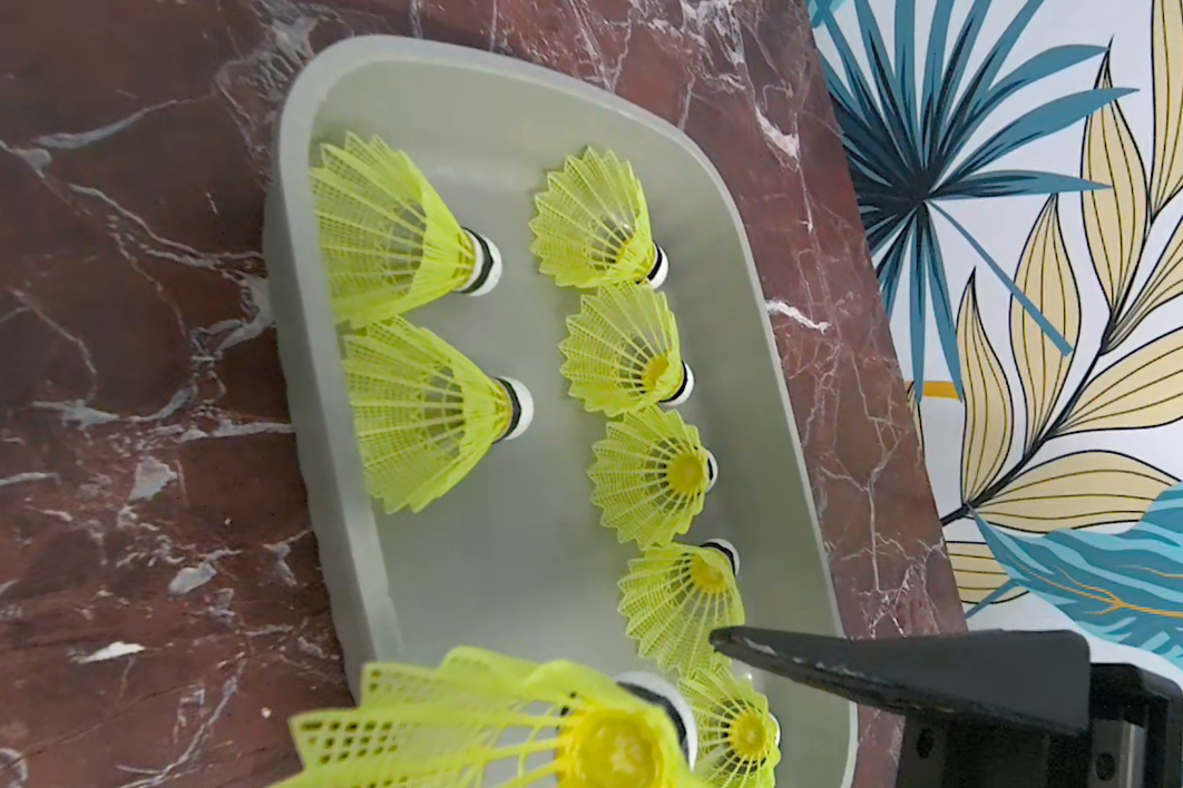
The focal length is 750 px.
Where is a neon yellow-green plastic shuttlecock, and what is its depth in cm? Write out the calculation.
Location: (436, 407)
Edges: (358, 328), (470, 469)
Size in pixels = √((470 - 358)² + (469 - 328)²) = 180 px
Physical size ≈ 6.3 cm
Depth = focal length × physical size / size in pixels = 750 × 6.3 / 180 = 26.2 cm
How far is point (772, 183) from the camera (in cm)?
59.8
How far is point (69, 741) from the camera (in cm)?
20.9
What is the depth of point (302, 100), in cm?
23.2
